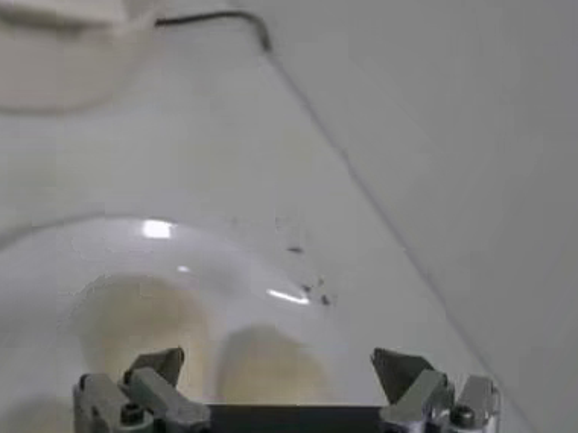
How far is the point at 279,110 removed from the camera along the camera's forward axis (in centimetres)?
52.4

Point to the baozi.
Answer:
(137,315)

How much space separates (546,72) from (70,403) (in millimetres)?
445

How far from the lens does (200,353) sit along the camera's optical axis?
0.340m

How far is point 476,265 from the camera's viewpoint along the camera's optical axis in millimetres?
503

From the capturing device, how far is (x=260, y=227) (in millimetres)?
433

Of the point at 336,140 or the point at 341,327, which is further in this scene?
the point at 336,140

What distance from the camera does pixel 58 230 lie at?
12.49 inches

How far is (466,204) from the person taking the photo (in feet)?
1.660

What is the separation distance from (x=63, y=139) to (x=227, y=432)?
0.303 metres

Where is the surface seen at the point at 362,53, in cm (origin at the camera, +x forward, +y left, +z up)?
(55.4, -7.8, 17.5)

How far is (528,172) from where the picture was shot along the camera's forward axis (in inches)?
17.99

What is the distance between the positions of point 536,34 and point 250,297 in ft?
1.078

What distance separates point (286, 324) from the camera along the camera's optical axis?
38.7cm

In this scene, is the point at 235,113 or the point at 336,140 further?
the point at 336,140

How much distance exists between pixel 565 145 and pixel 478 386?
32.7cm

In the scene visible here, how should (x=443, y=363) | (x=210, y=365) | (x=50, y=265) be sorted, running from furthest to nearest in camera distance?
(x=443, y=363) > (x=210, y=365) > (x=50, y=265)

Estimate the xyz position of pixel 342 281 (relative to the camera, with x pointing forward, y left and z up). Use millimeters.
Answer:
(449, -47, -59)
